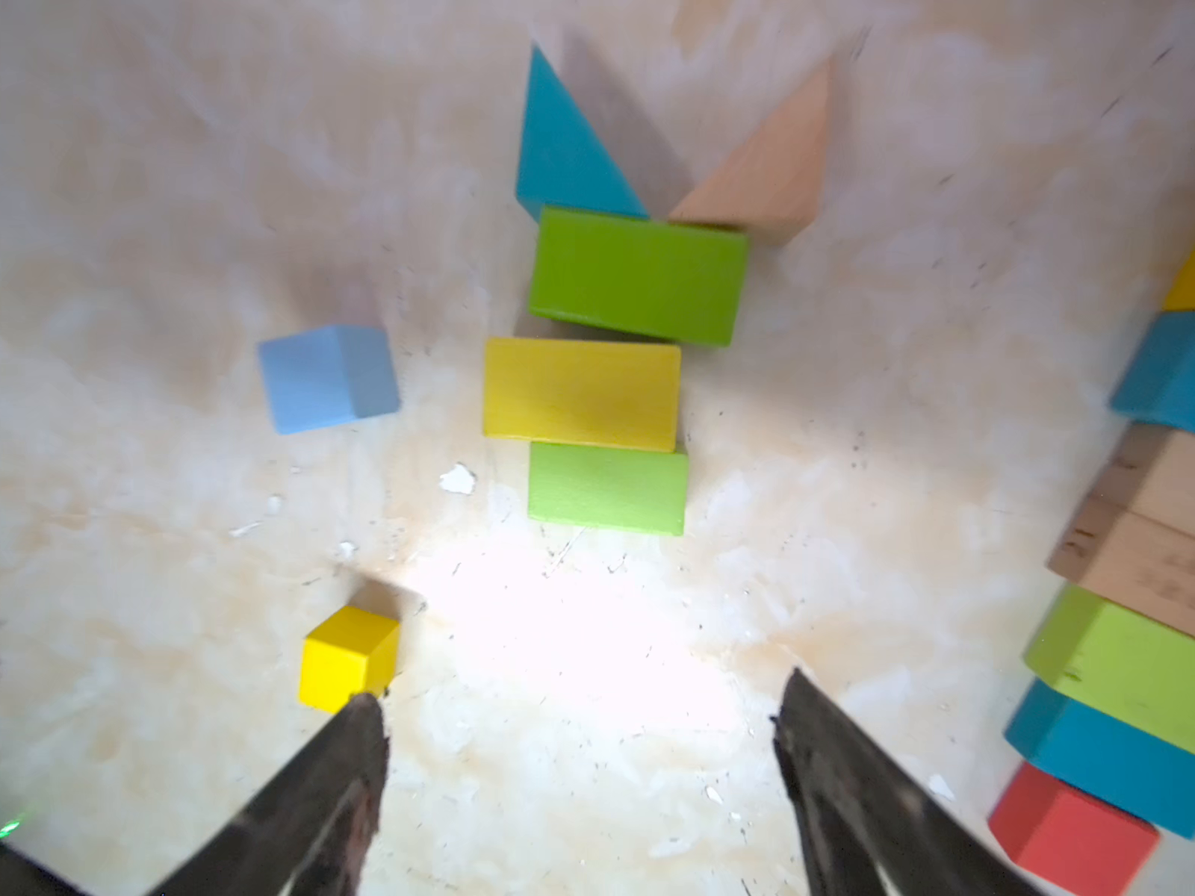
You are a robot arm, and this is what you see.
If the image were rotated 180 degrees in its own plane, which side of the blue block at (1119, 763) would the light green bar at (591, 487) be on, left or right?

Right

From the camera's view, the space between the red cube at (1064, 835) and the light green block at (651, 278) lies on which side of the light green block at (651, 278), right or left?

Right

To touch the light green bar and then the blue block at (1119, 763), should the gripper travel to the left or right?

Right

